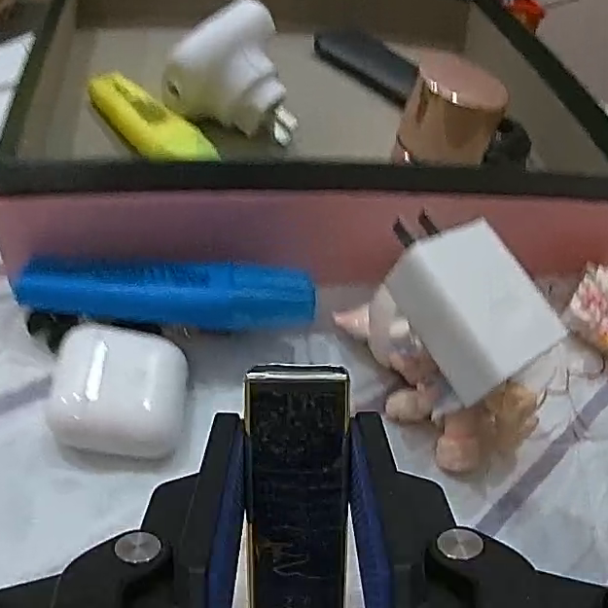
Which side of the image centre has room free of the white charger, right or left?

Left

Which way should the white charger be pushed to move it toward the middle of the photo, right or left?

Left

